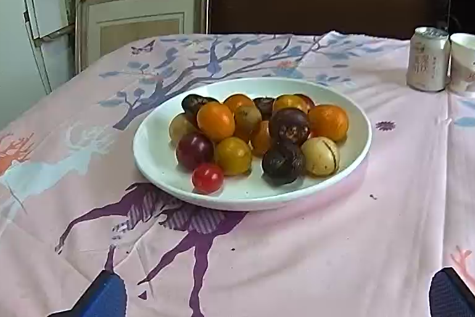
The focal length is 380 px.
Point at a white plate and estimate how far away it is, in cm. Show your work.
Position in the image: (158, 142)
Opposite edges: (133, 143), (369, 143)
Span in pixels = 369 - 133 = 236 px
Actual span ≈ 24.8 cm
Distance from the camera = focal length · actual span / span in pixels = 380 · 24.8 / 236 = 39.9 cm
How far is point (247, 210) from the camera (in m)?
0.321
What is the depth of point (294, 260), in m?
0.296
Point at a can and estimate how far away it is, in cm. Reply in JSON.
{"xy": [429, 44], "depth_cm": 51.1}
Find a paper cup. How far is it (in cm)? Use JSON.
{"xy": [470, 50], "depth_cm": 48.3}
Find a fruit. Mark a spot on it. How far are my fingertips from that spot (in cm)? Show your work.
Where the fingertips would meet: at (282, 271), depth ≈ 12.9 cm
Fruit: at (216, 122), depth ≈ 37.1 cm
Forward = object depth - fingertip depth = 37.1 - 12.9 = 24.2 cm
Right of the fingertips ≈ -6.3 cm
Down from the fingertips ≈ -7.9 cm
Total distance = √(forward² + right² + down²) = √(24.2² + (-6.3)² + (-7.9)²) = 26.2 cm
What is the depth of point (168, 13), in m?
1.337
